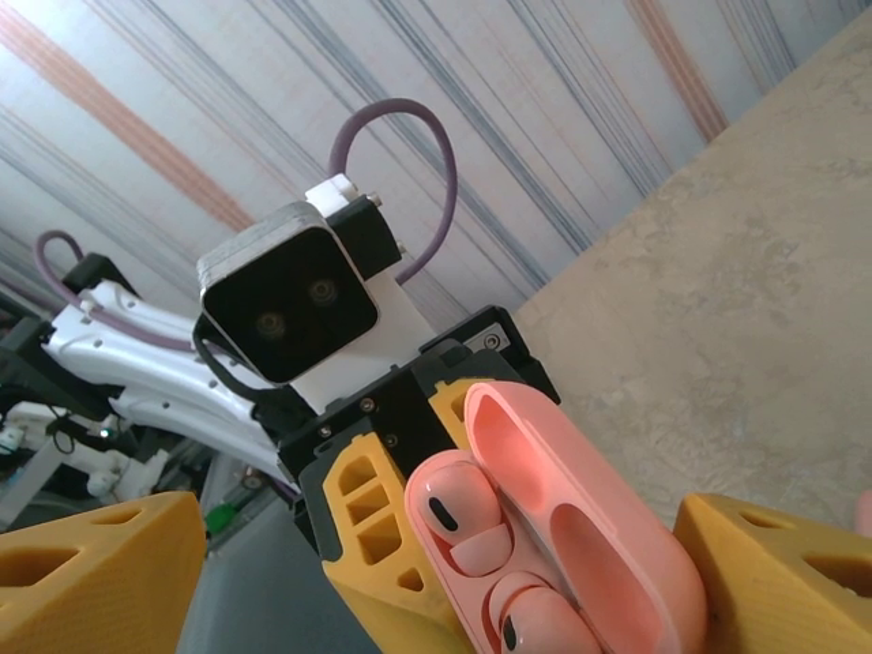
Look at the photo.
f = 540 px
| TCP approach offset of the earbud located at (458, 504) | 0.6 centimetres |
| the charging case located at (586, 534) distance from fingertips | 2.5 centimetres |
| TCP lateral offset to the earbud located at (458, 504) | right 0.4 centimetres |
